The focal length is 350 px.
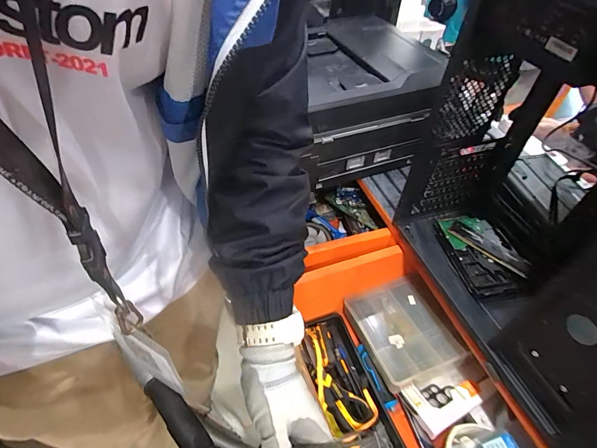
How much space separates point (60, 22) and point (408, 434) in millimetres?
683

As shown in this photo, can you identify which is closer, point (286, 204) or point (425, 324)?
point (286, 204)

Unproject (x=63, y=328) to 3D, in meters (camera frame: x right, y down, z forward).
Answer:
(-0.252, 0.113, 0.381)

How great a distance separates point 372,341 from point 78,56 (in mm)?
592

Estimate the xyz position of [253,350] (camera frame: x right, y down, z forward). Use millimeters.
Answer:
(-47, 132, 371)

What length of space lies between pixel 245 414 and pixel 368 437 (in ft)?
2.06

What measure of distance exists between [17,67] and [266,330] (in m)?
0.29

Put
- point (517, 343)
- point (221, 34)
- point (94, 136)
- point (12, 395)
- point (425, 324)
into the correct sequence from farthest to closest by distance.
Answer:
1. point (425, 324)
2. point (517, 343)
3. point (12, 395)
4. point (94, 136)
5. point (221, 34)

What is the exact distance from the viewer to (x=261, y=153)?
34.5 cm

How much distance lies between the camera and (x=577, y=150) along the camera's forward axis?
87.0 cm

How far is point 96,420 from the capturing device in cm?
51.2

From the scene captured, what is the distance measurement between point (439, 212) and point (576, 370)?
0.33 metres

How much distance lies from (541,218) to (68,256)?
705mm

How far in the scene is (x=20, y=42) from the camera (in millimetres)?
168

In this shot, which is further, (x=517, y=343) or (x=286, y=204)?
(x=517, y=343)

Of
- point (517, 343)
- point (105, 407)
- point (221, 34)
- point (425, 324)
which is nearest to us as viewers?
point (221, 34)

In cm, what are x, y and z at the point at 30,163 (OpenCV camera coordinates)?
(-13.8, -3.1, 18.3)

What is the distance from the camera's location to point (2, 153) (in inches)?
6.70

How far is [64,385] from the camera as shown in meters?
0.44

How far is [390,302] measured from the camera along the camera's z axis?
67.5 centimetres

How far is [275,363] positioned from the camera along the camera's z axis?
0.37 m

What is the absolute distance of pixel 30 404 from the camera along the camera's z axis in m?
0.41

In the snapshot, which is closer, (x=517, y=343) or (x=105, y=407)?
(x=517, y=343)
